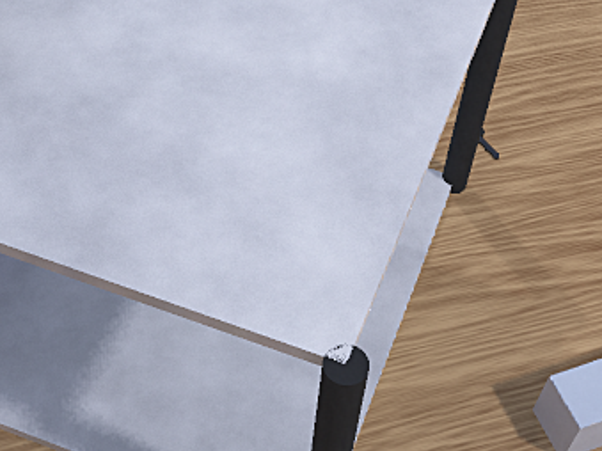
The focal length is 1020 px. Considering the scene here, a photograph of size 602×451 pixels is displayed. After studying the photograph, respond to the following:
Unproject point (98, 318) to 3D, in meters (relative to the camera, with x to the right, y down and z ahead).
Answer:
(-0.140, 0.065, 0.712)

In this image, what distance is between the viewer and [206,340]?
0.705 metres

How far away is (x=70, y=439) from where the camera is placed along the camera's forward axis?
0.656 meters

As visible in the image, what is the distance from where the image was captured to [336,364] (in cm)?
44.7

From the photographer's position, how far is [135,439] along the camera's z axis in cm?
65.8

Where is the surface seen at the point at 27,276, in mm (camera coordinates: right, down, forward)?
(-194, 36, 730)

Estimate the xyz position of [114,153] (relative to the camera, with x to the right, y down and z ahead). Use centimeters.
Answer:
(-9.3, -3.6, 51.5)

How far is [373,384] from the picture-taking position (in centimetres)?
69.0

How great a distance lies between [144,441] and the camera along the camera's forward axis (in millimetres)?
658

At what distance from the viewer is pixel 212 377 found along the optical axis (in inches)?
27.08

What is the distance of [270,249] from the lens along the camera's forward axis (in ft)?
1.586

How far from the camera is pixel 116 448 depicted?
0.654m
